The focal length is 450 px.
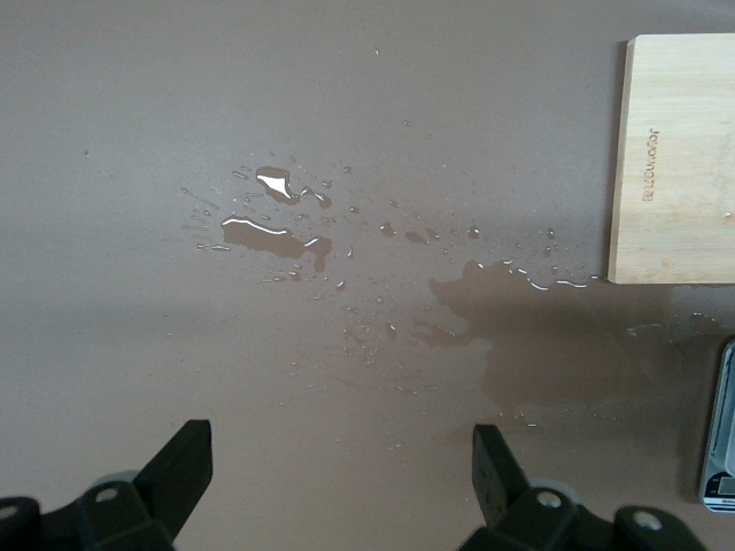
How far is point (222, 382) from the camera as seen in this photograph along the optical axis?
50.0cm

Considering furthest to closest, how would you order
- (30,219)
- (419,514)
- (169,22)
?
(419,514), (30,219), (169,22)

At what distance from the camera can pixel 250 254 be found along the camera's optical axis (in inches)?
18.68

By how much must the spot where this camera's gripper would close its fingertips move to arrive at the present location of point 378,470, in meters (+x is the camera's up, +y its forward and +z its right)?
(-0.159, 0.352, 0.019)

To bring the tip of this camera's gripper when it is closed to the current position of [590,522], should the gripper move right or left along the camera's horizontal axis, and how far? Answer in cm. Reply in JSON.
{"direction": "right", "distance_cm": 6.2}

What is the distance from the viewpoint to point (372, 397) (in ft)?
1.643

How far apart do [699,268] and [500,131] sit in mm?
250

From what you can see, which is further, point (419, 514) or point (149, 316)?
point (419, 514)

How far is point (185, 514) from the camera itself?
0.129 m

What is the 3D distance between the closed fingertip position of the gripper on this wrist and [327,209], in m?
0.332

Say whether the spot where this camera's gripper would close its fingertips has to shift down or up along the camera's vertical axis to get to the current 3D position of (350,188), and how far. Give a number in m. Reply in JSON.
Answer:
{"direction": "up", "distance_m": 0.157}

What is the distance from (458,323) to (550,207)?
0.155 m

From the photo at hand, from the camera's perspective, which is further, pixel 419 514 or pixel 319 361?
pixel 419 514

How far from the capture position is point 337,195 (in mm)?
462

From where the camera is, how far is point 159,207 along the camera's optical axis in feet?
1.531

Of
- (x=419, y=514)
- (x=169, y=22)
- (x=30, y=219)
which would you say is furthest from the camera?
(x=419, y=514)

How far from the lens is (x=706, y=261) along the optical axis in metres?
0.454

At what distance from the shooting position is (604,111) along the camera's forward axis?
44.3cm

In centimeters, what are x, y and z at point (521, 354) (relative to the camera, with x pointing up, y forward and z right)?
(-8.1, 49.0, 16.6)

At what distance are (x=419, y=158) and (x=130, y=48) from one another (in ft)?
1.014

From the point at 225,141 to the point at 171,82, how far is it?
7.8 centimetres

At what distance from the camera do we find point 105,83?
0.445 meters

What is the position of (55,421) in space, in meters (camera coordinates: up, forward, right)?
(-0.164, 0.511, -0.365)

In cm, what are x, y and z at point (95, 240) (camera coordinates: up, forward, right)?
(4.3, 47.3, -29.5)

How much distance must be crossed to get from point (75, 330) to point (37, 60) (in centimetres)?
28.0

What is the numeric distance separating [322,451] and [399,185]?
31.3cm
